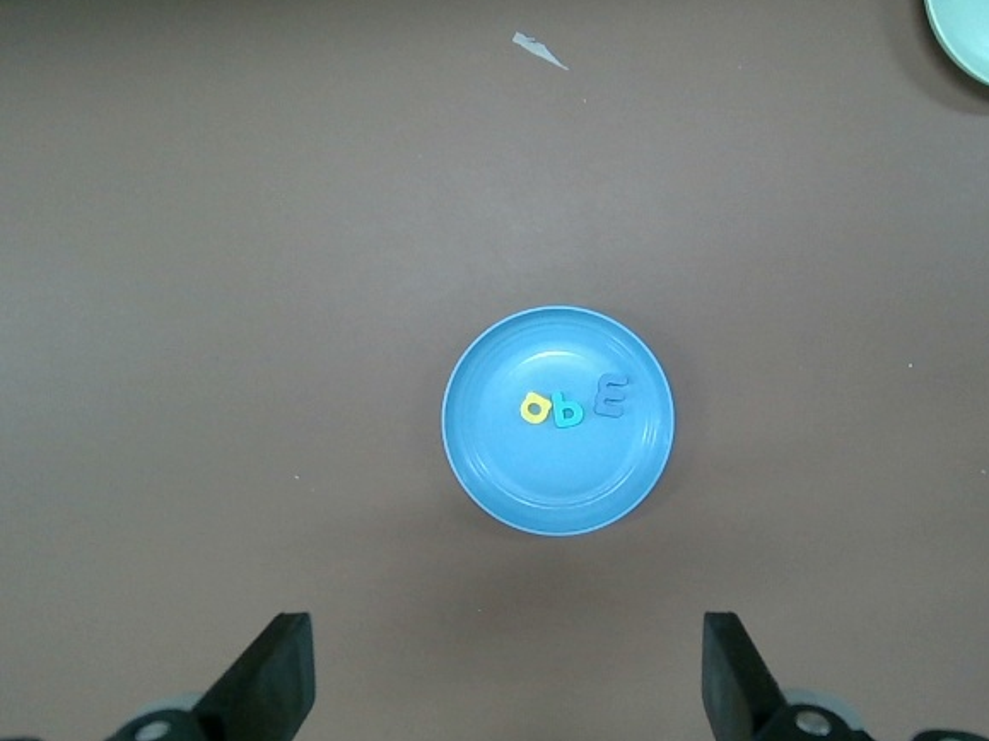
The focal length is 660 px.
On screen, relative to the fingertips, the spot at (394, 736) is lower.
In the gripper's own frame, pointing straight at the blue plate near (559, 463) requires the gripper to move down.
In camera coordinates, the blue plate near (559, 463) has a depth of 23 inches.
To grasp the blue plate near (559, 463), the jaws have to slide right.
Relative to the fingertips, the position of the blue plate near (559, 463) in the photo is higher.
